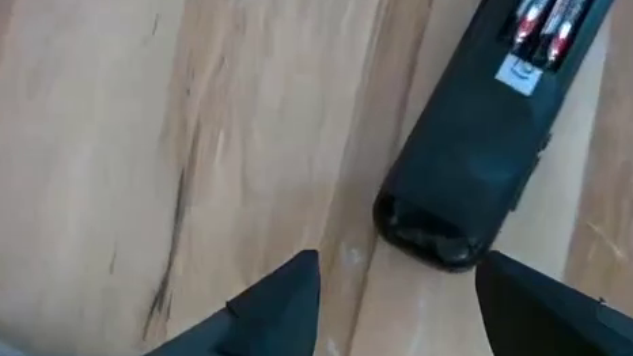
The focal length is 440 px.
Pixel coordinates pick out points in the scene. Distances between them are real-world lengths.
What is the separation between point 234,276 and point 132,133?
0.059 m

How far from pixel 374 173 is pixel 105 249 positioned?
94 millimetres

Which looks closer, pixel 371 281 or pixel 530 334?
pixel 530 334

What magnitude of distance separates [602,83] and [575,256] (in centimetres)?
6.6

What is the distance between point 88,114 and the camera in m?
0.156

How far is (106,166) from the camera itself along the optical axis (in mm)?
155

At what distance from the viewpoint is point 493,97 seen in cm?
13.6

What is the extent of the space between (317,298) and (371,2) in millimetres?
111

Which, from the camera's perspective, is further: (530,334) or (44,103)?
(44,103)

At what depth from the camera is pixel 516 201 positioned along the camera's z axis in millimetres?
148

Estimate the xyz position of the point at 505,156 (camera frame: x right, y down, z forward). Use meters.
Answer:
(0.060, -0.007, 0.135)

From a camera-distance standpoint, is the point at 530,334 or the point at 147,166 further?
the point at 147,166

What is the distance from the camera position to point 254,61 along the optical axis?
6.22 inches

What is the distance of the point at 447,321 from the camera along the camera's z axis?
149 millimetres

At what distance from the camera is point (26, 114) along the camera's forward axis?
0.156 m

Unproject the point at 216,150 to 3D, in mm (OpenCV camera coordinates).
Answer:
(-34, -9, 155)

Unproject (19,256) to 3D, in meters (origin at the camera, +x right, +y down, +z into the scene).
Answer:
(-0.096, 0.026, 0.152)

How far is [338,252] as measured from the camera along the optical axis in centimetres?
15.2

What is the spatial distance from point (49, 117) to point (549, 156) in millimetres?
174

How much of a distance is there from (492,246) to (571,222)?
32 millimetres

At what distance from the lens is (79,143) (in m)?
0.155
